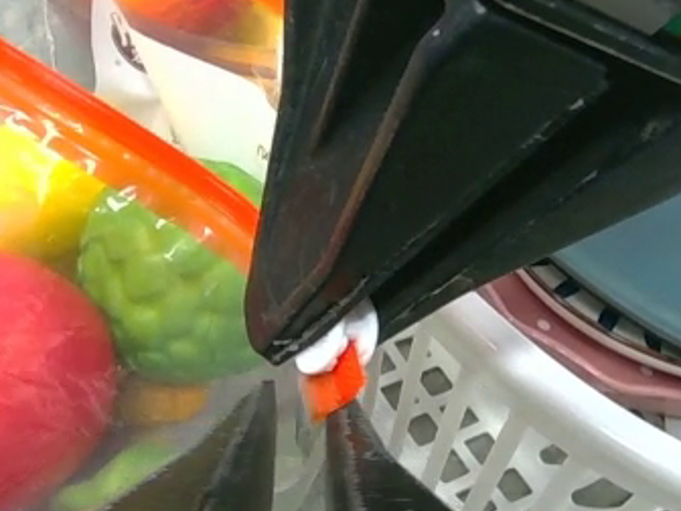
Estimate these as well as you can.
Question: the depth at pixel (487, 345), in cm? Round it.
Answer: About 22 cm.

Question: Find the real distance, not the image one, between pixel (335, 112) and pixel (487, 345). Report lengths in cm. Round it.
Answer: About 12 cm.

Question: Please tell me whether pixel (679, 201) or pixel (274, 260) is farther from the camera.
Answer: Pixel (679, 201).

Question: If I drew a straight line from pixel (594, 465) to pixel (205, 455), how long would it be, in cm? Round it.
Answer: About 15 cm.

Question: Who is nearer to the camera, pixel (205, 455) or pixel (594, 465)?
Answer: Pixel (205, 455).

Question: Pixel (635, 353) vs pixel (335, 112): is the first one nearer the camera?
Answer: No.

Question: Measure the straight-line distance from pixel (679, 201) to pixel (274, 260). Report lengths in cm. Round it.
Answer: About 32 cm.

